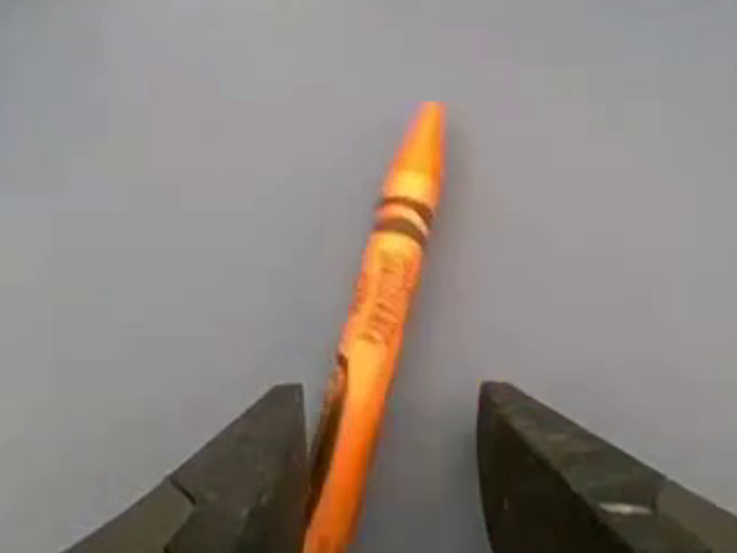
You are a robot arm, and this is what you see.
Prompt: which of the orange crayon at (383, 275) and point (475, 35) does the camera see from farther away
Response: Point (475, 35) is more distant.

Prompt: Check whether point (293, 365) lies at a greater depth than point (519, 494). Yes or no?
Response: yes

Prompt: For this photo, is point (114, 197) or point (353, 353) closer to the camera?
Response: Closer: point (353, 353)

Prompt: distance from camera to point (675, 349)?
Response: About 11.9 cm from the camera.

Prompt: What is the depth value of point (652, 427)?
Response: Estimated at 11.5 cm.

